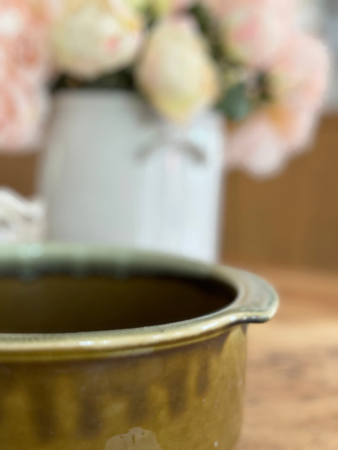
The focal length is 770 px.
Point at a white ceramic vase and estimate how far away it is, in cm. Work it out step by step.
Pixel: (132, 176)
Edge pixels: (47, 144), (219, 210)
Size in pixels = √((219 - 47)² + (210 - 144)²) = 184 px
True size ≈ 15.1 cm
Distance = focal length × true size / size in pixels = 770 × 15.1 / 184 = 63.2 cm
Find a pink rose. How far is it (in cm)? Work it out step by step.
Pixel: (178, 70)
Edge pixels: (169, 18), (186, 120)
Size in pixels = √((186 - 169)² + (120 - 18)²) = 103 px
True size ≈ 8.0 cm
Distance = focal length × true size / size in pixels = 770 × 8.0 / 103 = 59.8 cm
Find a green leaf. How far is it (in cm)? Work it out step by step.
Pixel: (236, 103)
Edge pixels: (233, 120), (239, 84)
Size in pixels = √((239 - 233)² + (120 - 84)²) = 36 px
True size ≈ 3.1 cm
Distance = focal length × true size / size in pixels = 770 × 3.1 / 36 = 66.3 cm
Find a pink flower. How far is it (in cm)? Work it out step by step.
Pixel: (286, 108)
Edge pixels: (252, 171), (320, 41)
Size in pixels = √((320 - 252)² + (171 - 41)²) = 147 px
True size ≈ 13.0 cm
Distance = focal length × true size / size in pixels = 770 × 13.0 / 147 = 68.1 cm
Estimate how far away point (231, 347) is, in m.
0.36
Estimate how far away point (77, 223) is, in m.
0.63
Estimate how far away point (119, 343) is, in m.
0.33
